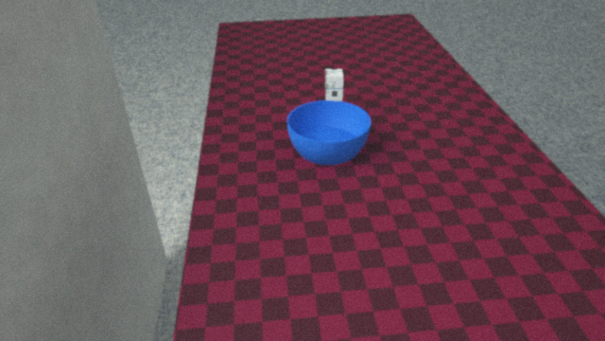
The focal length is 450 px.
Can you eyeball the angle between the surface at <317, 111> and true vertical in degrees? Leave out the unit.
10
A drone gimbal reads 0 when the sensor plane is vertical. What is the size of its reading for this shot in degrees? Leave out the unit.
36
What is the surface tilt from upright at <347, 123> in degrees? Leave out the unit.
22
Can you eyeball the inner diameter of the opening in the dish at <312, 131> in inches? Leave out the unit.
4.9
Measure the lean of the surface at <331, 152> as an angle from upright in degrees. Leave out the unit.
11
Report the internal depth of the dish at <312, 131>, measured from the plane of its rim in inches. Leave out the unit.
1.7
